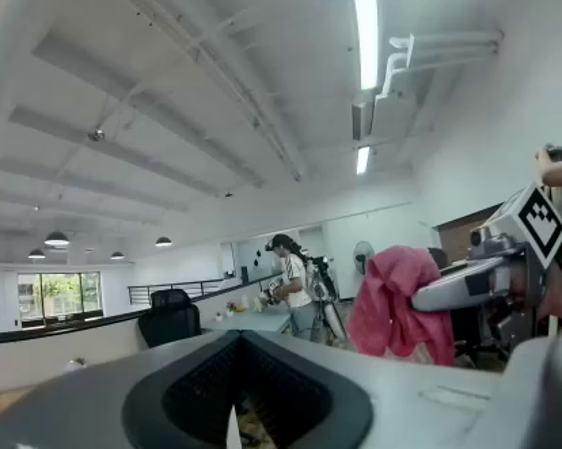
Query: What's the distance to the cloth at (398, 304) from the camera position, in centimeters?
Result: It's roughly 18 cm from the lens.
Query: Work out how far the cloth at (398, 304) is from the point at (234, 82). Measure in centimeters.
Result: Roughly 275 cm.
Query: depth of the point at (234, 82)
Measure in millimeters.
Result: That's 2156 mm.
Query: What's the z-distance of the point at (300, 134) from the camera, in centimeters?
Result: 397 cm or so.
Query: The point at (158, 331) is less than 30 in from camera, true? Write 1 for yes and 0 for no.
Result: 0
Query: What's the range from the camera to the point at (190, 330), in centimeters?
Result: It's about 140 cm away.
